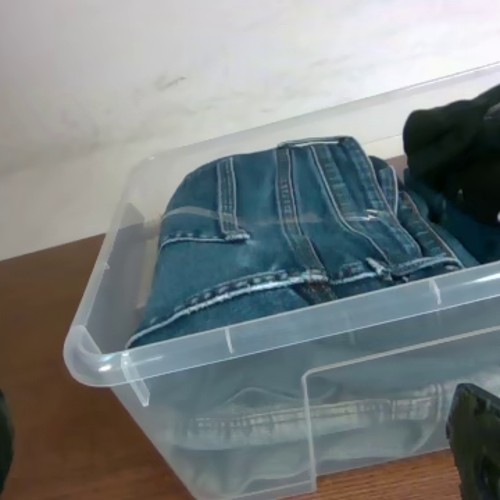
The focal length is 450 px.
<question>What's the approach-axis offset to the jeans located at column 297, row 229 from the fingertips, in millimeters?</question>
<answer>184 mm</answer>
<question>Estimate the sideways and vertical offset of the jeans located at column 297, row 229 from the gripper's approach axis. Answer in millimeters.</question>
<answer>Right by 39 mm, down by 38 mm</answer>
